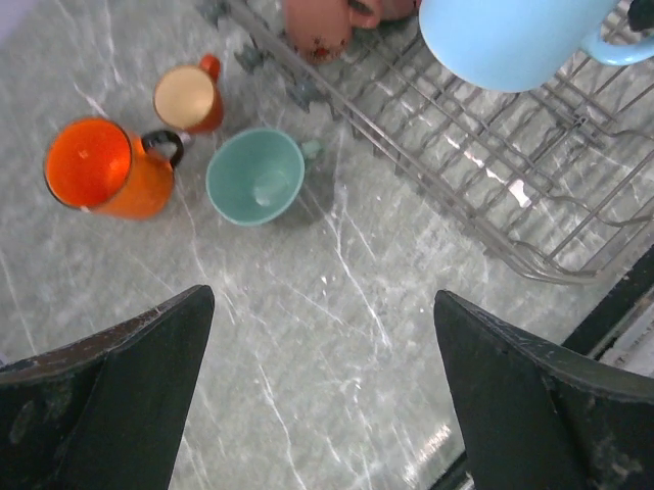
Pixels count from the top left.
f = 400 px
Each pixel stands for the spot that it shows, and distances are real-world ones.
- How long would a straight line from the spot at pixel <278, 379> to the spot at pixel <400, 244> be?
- roughly 7.3 inches
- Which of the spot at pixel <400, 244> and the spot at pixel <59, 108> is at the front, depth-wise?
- the spot at pixel <400, 244>
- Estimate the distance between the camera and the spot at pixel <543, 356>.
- roughly 3.4 inches
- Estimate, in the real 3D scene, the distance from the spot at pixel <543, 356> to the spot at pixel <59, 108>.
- roughly 22.0 inches
